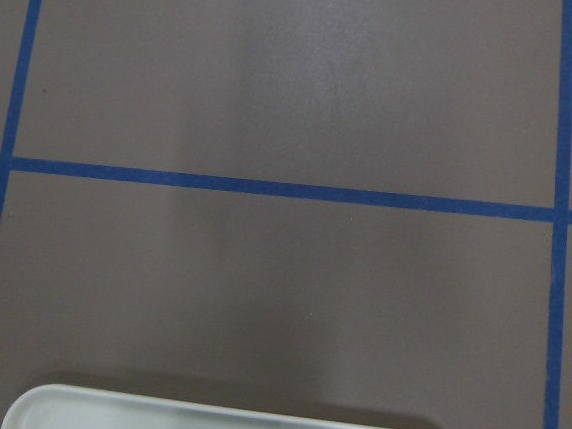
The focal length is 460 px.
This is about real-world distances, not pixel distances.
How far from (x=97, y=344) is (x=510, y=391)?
0.290 m

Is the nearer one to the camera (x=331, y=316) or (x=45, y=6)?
(x=331, y=316)

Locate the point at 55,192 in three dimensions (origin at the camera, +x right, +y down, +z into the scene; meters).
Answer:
(-0.172, -0.016, 0.340)

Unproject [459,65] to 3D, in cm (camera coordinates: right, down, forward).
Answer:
(12.9, -11.1, 34.5)

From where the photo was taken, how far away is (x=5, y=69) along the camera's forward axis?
1.151 ft

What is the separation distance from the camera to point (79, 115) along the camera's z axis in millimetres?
346

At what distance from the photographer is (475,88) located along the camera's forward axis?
1.126 feet

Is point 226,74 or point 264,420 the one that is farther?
point 226,74

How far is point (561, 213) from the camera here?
33.2 centimetres

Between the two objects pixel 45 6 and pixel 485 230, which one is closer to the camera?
pixel 485 230

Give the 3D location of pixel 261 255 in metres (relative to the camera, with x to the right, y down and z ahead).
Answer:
(-0.018, 0.030, 0.333)

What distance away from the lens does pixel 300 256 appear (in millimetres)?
332

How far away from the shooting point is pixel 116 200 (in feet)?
1.111

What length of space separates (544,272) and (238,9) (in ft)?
0.970

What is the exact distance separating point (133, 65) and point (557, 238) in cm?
33.6

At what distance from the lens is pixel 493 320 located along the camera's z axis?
1.068ft

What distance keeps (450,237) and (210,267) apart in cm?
17.3

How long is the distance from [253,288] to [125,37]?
0.708 feet

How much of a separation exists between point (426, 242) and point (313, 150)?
0.105 m

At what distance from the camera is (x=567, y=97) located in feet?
1.119

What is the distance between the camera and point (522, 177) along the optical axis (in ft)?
1.101
